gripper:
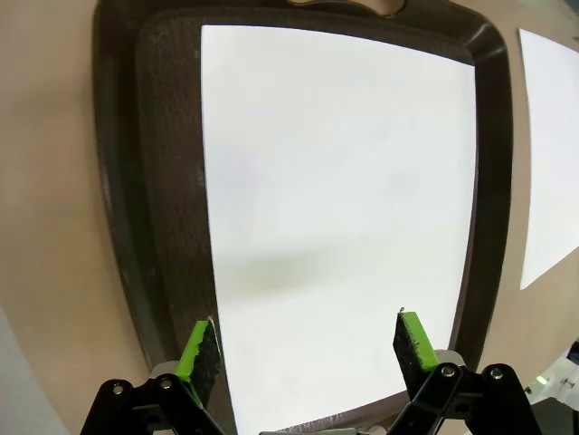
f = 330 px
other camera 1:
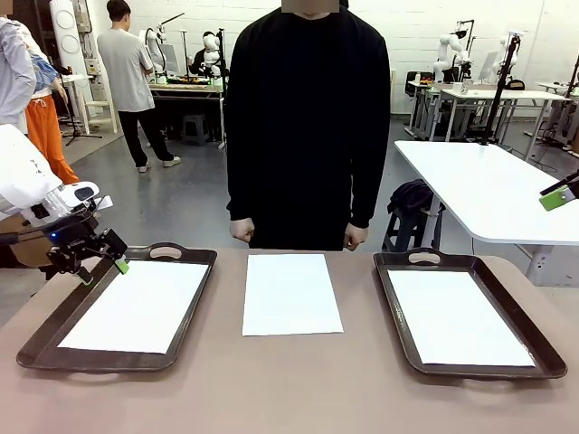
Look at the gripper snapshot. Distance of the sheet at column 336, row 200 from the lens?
206 millimeters
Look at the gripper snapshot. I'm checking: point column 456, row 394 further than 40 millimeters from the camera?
yes
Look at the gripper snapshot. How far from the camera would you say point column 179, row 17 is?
151 millimeters
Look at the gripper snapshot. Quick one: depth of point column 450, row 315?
273 millimeters
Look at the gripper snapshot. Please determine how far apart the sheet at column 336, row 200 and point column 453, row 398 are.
142 millimeters
